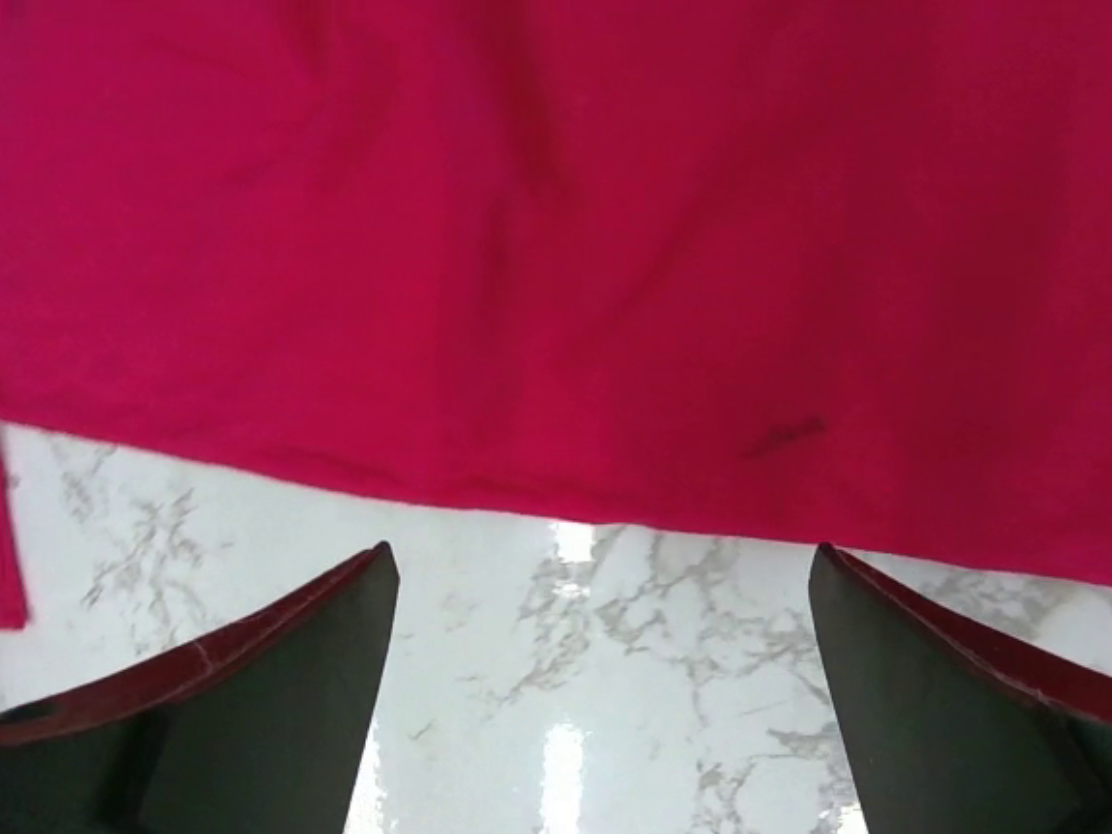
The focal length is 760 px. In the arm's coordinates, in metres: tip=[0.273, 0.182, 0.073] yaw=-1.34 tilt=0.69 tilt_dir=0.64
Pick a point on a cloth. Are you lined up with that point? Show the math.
Cloth: pixel (859, 271)
Spot straight below the gripper: (670, 489)
Offset right in the image ≈ 0.045 m
Offset up in the image ≈ 0.056 m
Image right, in the arm's axes = (cos(yaw), sin(yaw)) = (cos(-1.34), sin(-1.34)) = (0.229, -0.973)
Image up, in the arm's axes = (-sin(yaw), cos(yaw)) = (0.973, 0.229)
Move = offset right × image right + offset up × image up = 0.045 × (0.229, -0.973) + 0.056 × (0.973, 0.229) = (0.065, -0.031) m
Target = tip + move = (0.273, 0.182) + (0.065, -0.031) = (0.338, 0.151) m
Length of the move = √(0.065² + (-0.031)²) = 0.072 m
Lined up (within 0.02 m)? 0.072 ≥ 0.02, so no
